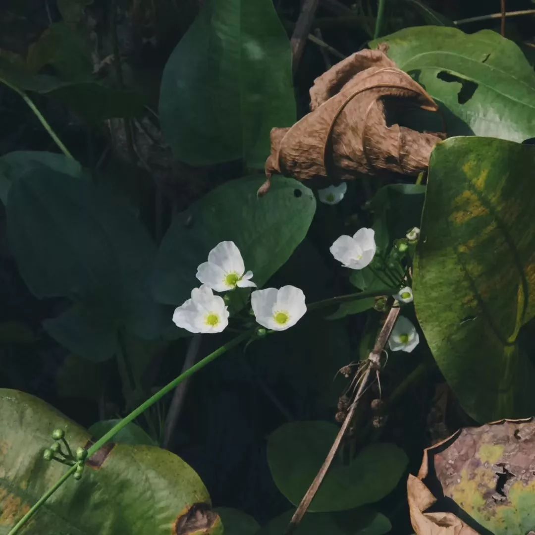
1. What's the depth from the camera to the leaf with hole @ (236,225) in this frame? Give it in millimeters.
685mm.
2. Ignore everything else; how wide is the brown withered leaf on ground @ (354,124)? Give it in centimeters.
7.2cm.
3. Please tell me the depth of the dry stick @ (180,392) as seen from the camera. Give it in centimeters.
71.4cm.
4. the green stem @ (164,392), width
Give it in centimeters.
0.3cm.
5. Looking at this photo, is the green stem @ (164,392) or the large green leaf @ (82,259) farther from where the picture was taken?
The large green leaf.
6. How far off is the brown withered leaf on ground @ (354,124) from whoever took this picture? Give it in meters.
0.672m.
